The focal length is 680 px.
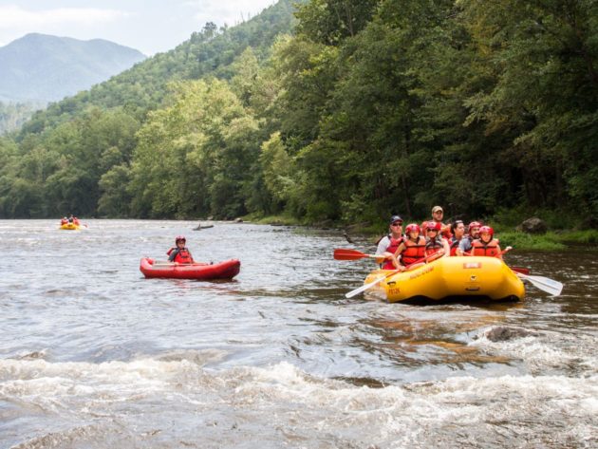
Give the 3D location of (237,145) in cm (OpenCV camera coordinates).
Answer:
(-551, -710, 6159)

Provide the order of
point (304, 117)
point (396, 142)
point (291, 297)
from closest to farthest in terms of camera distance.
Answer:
point (291, 297) → point (396, 142) → point (304, 117)

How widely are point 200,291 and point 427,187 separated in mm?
19136

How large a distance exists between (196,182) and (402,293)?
208 feet

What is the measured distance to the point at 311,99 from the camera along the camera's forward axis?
3741 centimetres

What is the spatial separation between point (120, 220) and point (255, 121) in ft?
76.9

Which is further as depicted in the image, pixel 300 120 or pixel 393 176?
pixel 300 120

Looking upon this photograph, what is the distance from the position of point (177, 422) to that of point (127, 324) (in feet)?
15.5

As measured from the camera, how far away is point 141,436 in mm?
5004

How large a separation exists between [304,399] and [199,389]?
1.01 metres

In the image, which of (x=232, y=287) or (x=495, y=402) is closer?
(x=495, y=402)

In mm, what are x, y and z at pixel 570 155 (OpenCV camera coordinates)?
(7848, -2000, 19734)

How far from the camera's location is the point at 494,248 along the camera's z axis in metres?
11.3

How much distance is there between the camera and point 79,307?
11.6 meters

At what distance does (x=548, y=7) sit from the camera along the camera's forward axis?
1820 cm

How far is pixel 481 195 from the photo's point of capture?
83.8ft

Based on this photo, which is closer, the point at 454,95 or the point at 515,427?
the point at 515,427

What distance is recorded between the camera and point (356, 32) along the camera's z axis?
125 feet

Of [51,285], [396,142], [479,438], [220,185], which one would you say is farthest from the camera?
[220,185]

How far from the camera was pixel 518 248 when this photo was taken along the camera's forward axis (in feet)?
66.5

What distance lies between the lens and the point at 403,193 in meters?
32.4

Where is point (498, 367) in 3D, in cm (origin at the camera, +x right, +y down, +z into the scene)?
(192, 138, 658)

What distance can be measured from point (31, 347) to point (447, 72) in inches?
792
